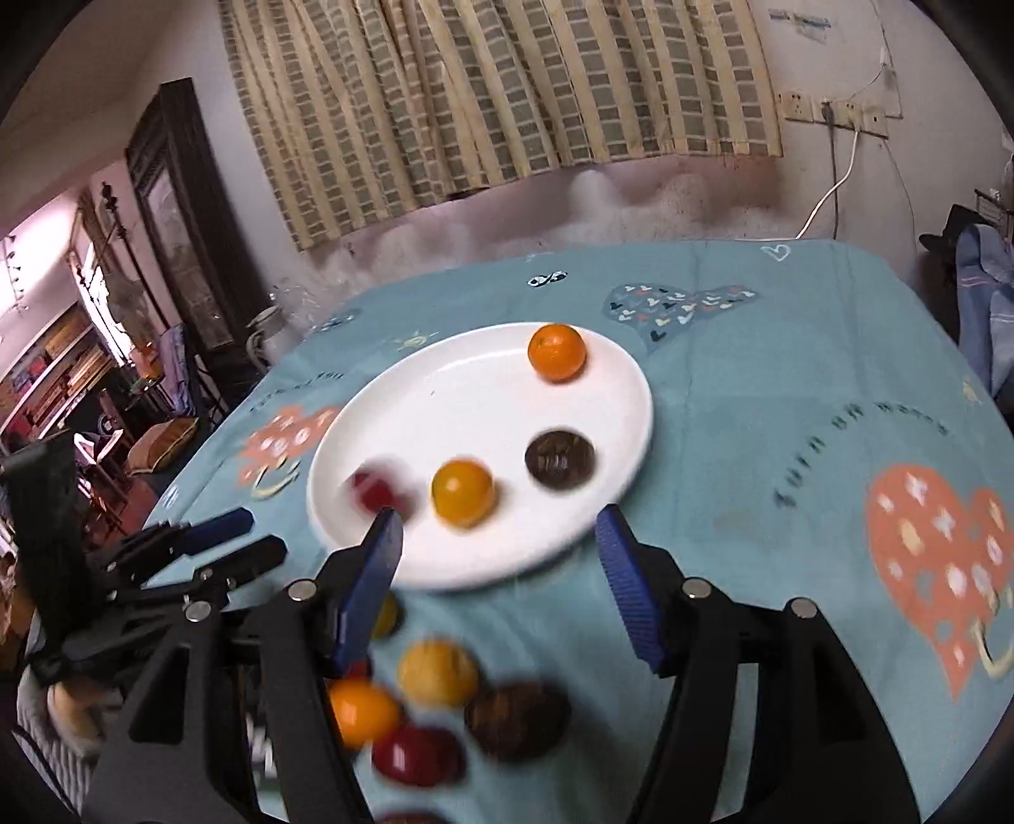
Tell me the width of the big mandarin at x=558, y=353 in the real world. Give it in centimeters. approximately 4.5 cm
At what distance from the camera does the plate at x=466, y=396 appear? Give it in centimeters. approximately 34.2 cm
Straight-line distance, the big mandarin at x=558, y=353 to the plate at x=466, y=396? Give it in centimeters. approximately 9.2 cm
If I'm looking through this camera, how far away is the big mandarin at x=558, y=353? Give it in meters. approximately 0.298 m
